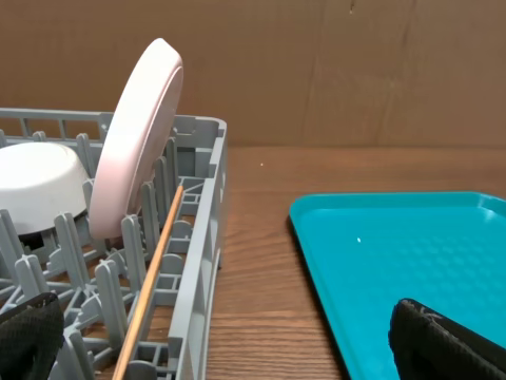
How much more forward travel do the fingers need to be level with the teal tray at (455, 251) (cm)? approx. 24.2 centimetres
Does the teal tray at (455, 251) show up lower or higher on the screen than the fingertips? higher
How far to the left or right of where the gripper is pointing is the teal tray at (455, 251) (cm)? right by 25.5 centimetres
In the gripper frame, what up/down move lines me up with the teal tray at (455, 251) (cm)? down by 15.6 centimetres
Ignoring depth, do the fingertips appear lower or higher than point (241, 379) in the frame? higher
